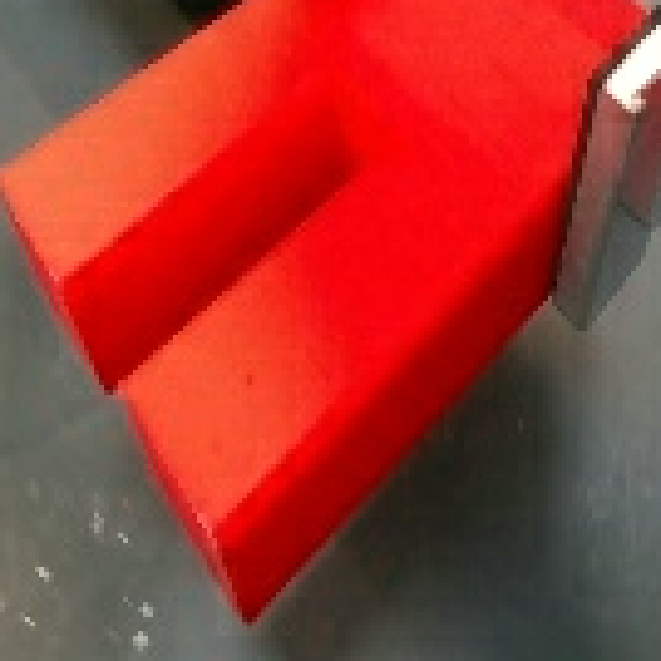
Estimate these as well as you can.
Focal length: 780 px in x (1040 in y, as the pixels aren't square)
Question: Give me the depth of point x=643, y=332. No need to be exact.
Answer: 17 centimetres

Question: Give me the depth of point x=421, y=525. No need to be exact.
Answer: 16 centimetres

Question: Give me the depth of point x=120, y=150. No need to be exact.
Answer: 13 centimetres

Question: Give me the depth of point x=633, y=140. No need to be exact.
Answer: 11 centimetres

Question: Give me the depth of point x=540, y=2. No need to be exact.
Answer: 14 centimetres

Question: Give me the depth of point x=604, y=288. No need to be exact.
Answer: 13 centimetres

